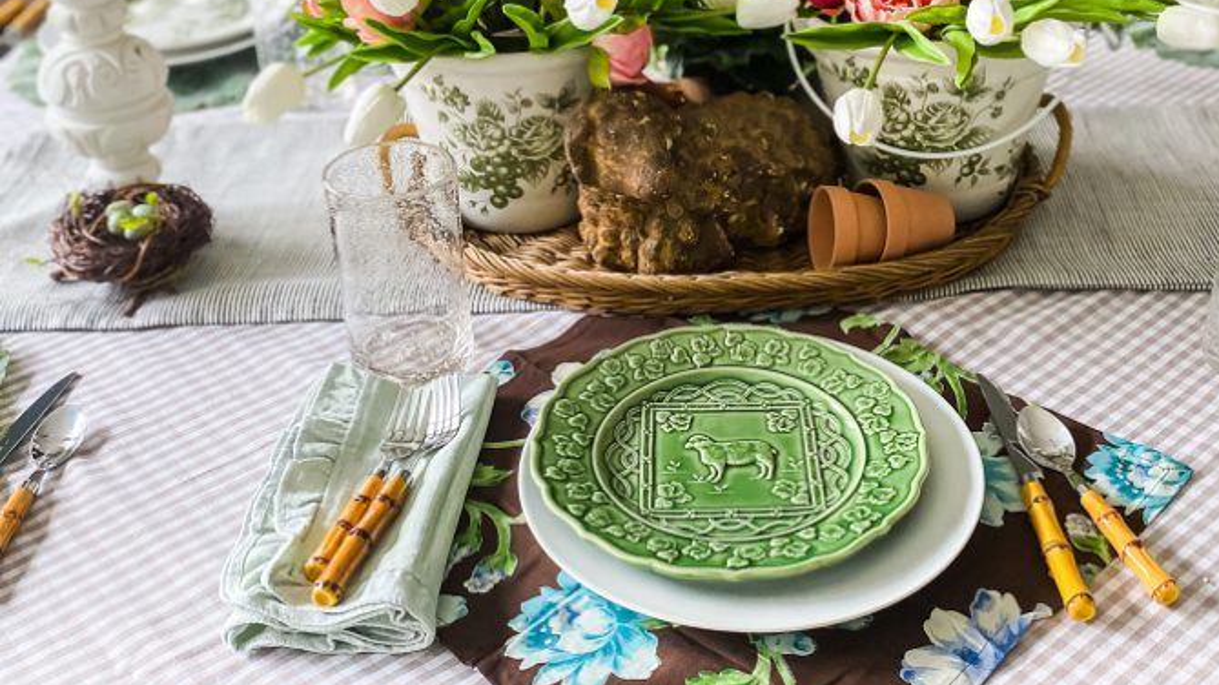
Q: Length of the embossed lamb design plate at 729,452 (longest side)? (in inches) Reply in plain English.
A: The longest measurement of the embossed lamb design plate at 729,452 is around 9.5 inches.
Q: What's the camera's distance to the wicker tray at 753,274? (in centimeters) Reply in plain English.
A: The camera sees the wicker tray at 753,274 at a depth of 132.0 centimeters.
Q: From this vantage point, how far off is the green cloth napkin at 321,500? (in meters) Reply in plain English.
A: The green cloth napkin at 321,500 appears at a camera distance of 1.146 meters.
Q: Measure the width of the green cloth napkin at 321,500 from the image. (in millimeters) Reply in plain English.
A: Side to side, the width of the green cloth napkin at 321,500 is about 120 millimeters.
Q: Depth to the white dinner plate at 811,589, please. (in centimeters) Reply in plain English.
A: The white dinner plate at 811,589 has a depth from the camera of 106.5 centimeters.
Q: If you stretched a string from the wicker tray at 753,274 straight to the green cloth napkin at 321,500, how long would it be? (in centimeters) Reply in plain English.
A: A straight line from the wicker tray at 753,274 to the green cloth napkin at 321,500 would be 34.2 centimeters long.
